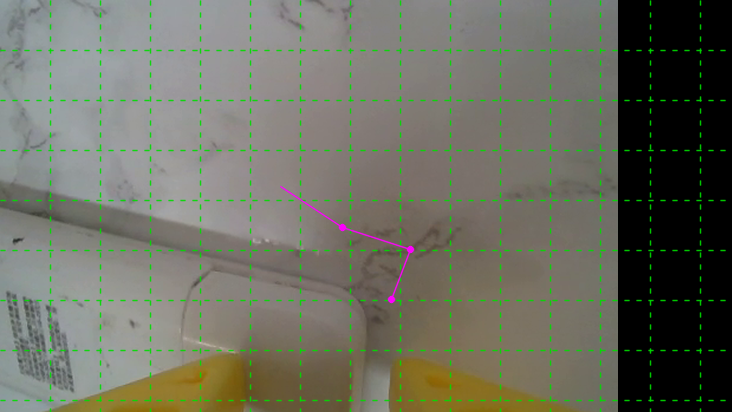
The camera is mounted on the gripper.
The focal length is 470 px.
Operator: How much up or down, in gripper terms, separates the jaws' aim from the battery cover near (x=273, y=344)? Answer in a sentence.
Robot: Nudge it 0.7 cm up.
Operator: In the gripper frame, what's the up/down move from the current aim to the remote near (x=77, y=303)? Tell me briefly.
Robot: Roughly 0.3 cm up.
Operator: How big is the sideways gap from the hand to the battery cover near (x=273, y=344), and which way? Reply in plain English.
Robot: 0.9 cm to the left to line up with the battery cover near (x=273, y=344).
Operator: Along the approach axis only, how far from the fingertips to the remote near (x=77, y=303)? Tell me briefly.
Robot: 2.0 cm from the fingertips.
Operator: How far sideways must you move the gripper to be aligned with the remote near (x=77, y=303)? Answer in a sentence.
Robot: It's 5.8 cm to the left.
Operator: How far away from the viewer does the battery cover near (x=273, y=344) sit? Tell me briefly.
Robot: 9.3 cm.
